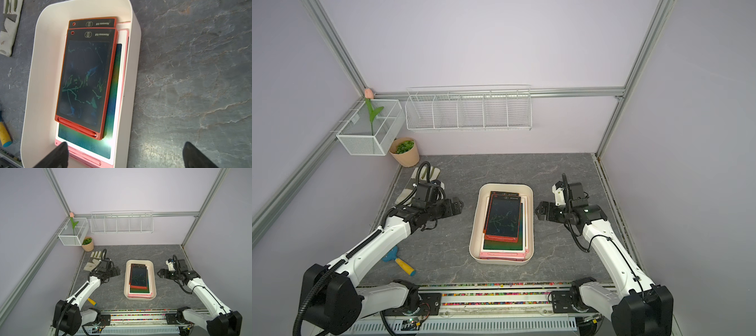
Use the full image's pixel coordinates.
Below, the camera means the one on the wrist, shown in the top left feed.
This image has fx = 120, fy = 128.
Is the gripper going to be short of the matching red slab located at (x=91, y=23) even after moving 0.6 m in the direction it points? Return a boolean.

false

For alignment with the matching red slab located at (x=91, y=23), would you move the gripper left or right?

left

